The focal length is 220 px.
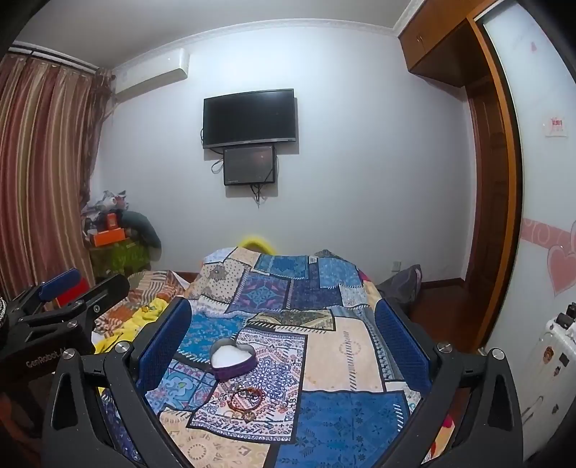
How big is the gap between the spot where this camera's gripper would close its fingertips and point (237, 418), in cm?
30.5

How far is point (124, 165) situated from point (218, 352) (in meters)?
2.16

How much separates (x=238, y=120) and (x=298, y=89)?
0.55 meters

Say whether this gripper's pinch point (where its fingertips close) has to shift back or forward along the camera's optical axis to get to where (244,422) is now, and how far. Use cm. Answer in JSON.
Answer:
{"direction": "forward", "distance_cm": 13.4}

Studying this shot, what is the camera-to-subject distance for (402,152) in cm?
153.8

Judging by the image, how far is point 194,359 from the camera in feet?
1.39

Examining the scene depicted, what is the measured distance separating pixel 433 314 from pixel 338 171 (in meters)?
1.39

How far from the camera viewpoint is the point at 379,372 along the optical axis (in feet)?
1.24

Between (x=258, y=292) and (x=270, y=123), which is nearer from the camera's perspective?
(x=258, y=292)

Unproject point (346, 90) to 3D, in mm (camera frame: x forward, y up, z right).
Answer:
(1459, 1196, 533)

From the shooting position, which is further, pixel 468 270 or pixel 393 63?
pixel 468 270

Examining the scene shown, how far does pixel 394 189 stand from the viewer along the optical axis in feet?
5.31

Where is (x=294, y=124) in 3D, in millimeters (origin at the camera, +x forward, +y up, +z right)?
(1508, 849, 101)

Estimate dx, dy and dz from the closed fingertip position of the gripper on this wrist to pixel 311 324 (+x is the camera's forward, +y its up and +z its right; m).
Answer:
(0.447, -0.202, 0.083)

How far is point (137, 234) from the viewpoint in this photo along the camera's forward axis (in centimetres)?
164.8

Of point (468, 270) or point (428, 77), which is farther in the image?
point (468, 270)

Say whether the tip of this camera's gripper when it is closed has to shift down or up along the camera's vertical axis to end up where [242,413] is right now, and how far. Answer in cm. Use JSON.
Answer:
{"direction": "down", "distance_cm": 25.7}

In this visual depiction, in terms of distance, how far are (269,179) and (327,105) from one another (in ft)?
2.52

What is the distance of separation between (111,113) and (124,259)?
5.340 ft

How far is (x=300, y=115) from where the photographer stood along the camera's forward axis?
1.54 metres

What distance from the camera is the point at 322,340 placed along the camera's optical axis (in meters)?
0.51

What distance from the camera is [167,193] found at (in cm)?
176.3

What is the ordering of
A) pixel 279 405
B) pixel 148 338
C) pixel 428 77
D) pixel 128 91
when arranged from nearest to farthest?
pixel 148 338, pixel 279 405, pixel 428 77, pixel 128 91

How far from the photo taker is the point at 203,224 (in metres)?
1.80

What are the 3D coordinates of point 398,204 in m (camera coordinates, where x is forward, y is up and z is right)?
(1.642, 0.280, 0.970)

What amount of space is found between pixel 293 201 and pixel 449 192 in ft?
4.74

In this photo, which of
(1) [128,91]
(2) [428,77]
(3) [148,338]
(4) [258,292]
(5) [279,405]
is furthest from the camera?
(1) [128,91]
